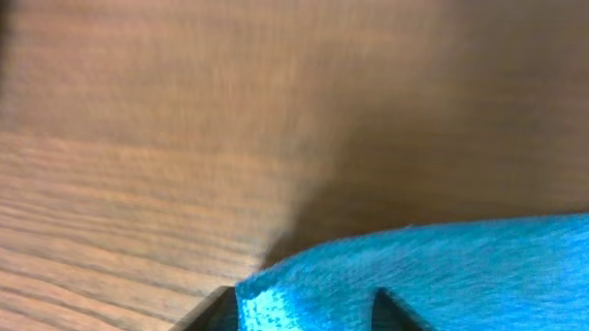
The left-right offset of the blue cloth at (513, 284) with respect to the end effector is 6.9 cm to the right.
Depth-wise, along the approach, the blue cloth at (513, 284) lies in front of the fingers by 1.2 cm.
